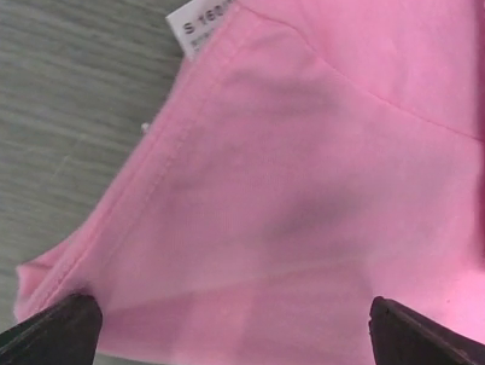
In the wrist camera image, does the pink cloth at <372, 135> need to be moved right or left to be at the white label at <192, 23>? left
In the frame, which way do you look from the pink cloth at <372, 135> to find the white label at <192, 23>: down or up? up
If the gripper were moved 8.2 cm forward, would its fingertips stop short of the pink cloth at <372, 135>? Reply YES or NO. NO
